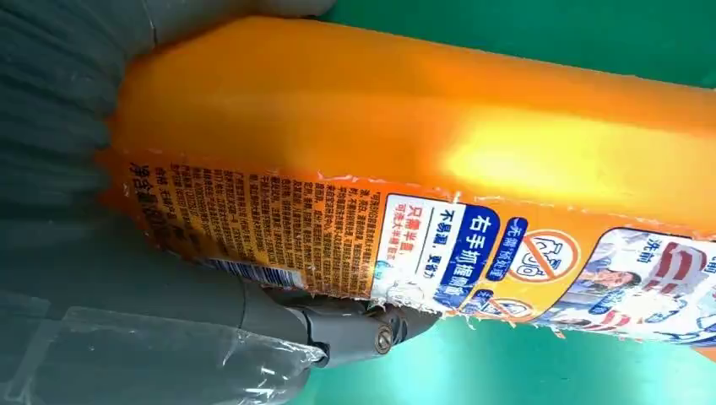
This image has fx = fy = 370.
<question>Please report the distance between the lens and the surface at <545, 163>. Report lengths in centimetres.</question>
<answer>Approx. 7.7 cm.</answer>
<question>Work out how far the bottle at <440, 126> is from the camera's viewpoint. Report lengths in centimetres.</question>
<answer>Approx. 7.7 cm.</answer>
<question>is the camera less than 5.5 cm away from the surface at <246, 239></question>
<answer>No.</answer>
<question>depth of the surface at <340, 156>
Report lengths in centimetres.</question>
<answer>Approx. 8.0 cm.</answer>
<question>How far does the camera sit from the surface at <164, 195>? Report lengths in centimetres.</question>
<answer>Approx. 9.0 cm.</answer>
